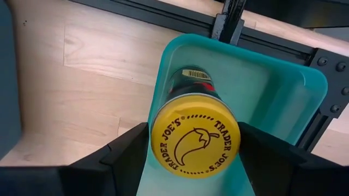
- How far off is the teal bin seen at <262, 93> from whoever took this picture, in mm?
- approx. 198mm
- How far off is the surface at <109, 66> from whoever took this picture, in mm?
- approx. 186mm
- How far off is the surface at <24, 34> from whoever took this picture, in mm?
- approx. 173mm
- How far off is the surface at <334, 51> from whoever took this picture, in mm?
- approx. 185mm
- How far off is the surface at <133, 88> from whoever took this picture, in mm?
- approx. 196mm
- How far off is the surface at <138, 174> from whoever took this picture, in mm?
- approx. 86mm
